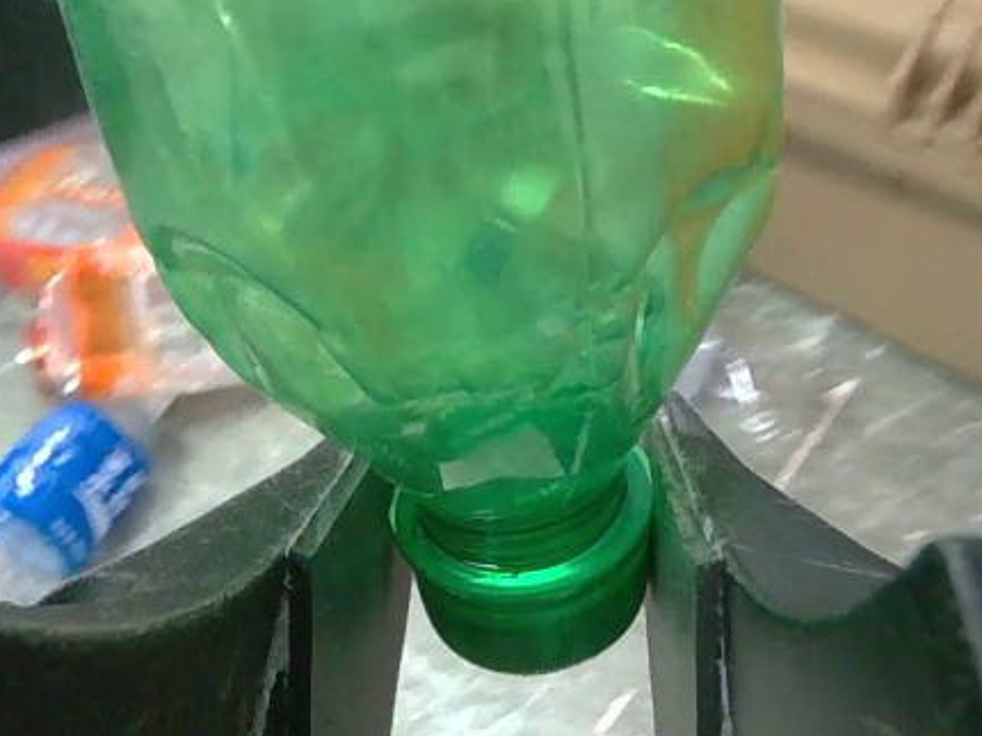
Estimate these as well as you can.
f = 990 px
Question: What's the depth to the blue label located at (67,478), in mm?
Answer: 498 mm

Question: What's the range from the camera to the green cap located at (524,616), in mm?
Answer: 108 mm

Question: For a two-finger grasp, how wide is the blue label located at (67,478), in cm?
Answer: 6.2 cm

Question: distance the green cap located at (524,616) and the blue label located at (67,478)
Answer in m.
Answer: 0.467 m

